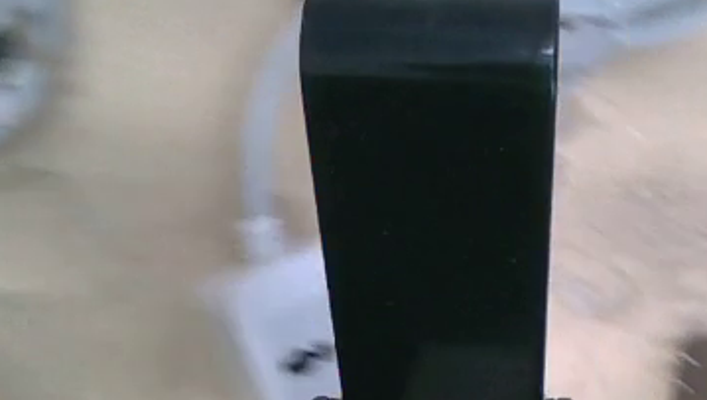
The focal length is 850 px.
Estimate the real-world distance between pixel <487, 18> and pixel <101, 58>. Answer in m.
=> About 0.188 meters apart.
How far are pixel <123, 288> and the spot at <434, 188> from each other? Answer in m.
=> Just about 0.177 meters.
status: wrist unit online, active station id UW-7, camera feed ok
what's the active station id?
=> the active station id is UW-7.
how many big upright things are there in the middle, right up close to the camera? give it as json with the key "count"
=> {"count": 1}
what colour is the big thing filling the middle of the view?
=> black
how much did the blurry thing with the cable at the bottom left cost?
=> i can't tell what it cost from a photo.
